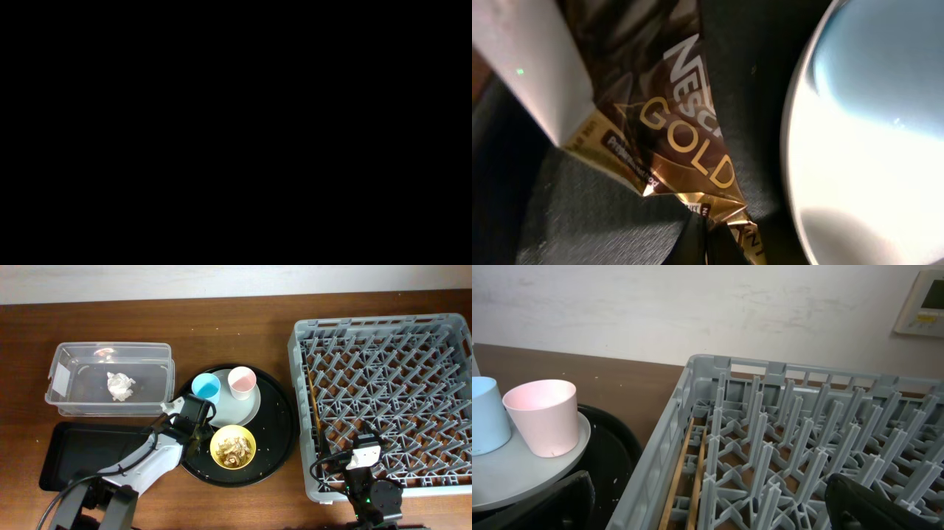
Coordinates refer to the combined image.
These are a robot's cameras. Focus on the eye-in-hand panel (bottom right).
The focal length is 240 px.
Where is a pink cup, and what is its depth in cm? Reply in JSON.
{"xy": [542, 415], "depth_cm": 26.9}
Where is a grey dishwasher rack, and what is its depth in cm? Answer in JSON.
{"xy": [805, 434], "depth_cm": 29.0}
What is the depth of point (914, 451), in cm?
35.4
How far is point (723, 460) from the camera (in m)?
0.327
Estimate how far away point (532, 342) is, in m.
0.657
